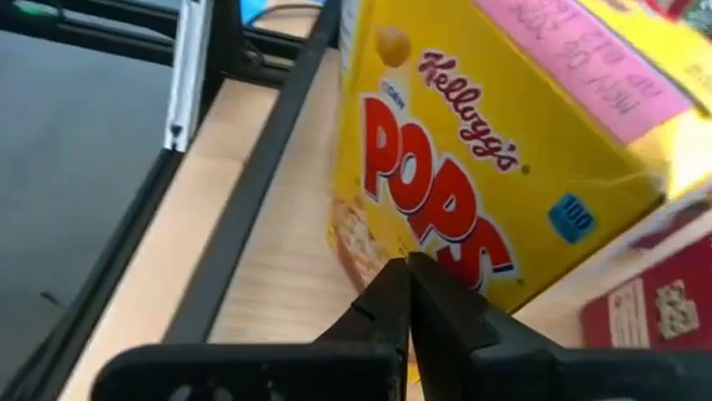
depth reading for pixel <419, 47>	8.0 cm
depth reading for pixel <8, 214>	113.8 cm
depth reading for pixel <169, 166>	36.9 cm
depth reading for pixel <197, 45>	36.5 cm
depth reading for pixel <41, 24>	42.7 cm
depth reading for pixel <444, 199>	8.9 cm
pixel <462, 180> z distance from camera	8.2 cm
